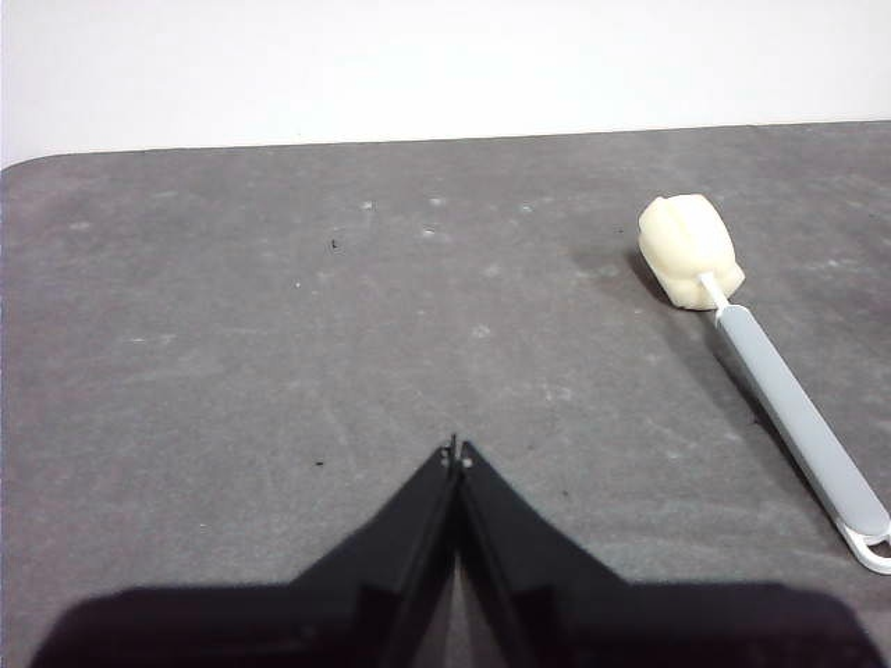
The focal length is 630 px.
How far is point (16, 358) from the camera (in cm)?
37.3
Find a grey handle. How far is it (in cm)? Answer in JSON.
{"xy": [833, 473], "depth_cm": 27.3}
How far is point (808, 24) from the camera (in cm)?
73.1
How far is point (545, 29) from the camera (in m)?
0.70
